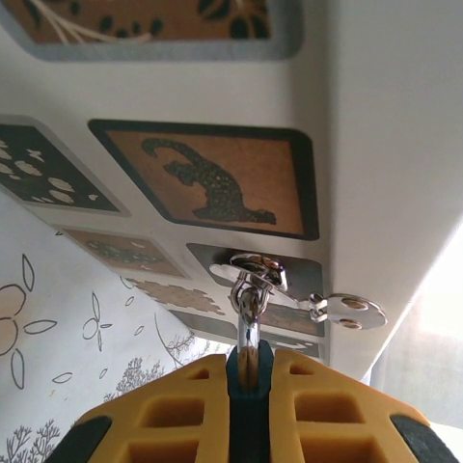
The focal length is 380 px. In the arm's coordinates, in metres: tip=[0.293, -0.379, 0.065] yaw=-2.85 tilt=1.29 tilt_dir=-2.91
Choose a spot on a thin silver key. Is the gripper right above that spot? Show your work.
Thin silver key: at (249, 333)
Spot straight below the gripper: (73, 334)
Offset right in the picture ≈ -0.003 m
Offset up in the picture ≈ 0.017 m
Picture right, in the arm's axes = (cos(yaw), sin(yaw)) = (cos(-2.85), sin(-2.85)) = (-0.958, -0.287)
Picture up, in the arm's axes = (-sin(yaw), cos(yaw)) = (0.287, -0.958)
Move = offset right · picture right + offset up · picture up = -0.003 · (-0.958, -0.287) + 0.017 · (0.287, -0.958) = (0.008, -0.015) m
New position = tip + move = (0.293, -0.379) + (0.008, -0.015) = (0.301, -0.394) m
Length of the move = √(0.008² + (-0.015)²) = 0.017 m
Lined up (within 0.02 m)? 0.017 < 0.02, so yes
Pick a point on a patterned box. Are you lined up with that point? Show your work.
Patterned box: at (207, 183)
Spot straight below the gripper: (73, 334)
Offset right in the picture ≈ -0.009 m (measured parallel to the ground, though from here the point appears right of the landing spot)
Offset up in the picture ≈ 0.053 m
Picture right, in the arm's axes = (cos(yaw), sin(yaw)) = (cos(-2.85), sin(-2.85)) = (-0.958, -0.287)
Picture up, in the arm's axes = (-sin(yaw), cos(yaw)) = (0.287, -0.958)
Move = offset right · picture right + offset up · picture up = -0.009 · (-0.958, -0.287) + 0.053 · (0.287, -0.958) = (0.024, -0.048) m
New position = tip + move = (0.293, -0.379) + (0.024, -0.048) = (0.317, -0.427) m
Length of the move = √(0.024² + (-0.048)²) = 0.054 m
Lined up (within 0.02 m)? 0.054 ≥ 0.02, so no
